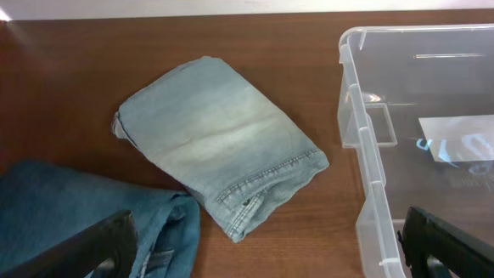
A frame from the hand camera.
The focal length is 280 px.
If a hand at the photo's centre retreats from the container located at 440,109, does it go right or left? Left.
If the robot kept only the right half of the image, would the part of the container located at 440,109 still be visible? Yes.
